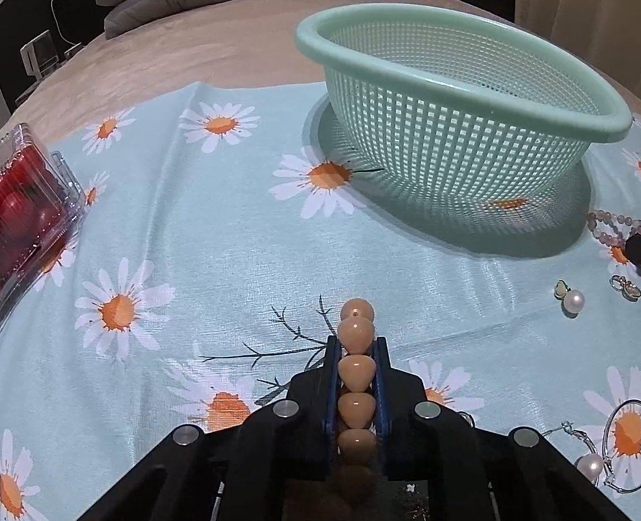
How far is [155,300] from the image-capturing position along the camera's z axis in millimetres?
132

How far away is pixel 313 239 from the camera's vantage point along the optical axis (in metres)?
0.151

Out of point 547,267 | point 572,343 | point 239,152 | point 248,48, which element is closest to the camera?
point 572,343

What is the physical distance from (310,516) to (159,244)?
13.7 cm

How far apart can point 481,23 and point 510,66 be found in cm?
4.5

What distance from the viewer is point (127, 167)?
192 mm

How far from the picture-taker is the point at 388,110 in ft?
0.405

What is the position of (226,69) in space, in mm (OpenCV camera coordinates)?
(-104, -199, 288)

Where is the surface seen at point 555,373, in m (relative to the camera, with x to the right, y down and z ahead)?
(0.098, 0.048, 0.105)

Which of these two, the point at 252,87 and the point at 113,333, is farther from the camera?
the point at 252,87

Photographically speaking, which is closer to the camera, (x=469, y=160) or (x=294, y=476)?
(x=294, y=476)

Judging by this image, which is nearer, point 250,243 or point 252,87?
point 250,243

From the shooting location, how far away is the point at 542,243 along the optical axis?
0.147m

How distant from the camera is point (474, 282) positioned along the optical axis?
136 millimetres

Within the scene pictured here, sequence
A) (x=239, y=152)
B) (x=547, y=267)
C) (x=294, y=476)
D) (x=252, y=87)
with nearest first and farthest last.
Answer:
(x=294, y=476) < (x=547, y=267) < (x=239, y=152) < (x=252, y=87)

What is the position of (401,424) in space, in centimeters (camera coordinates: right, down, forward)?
(1.9, 4.1, 7.2)

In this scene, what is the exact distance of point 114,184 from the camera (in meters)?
0.184

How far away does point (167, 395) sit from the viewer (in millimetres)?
107

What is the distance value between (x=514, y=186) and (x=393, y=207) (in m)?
0.064

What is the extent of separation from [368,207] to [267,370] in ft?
0.306

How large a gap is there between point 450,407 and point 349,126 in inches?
5.64

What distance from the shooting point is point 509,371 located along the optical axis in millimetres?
110

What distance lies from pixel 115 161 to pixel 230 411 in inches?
7.88
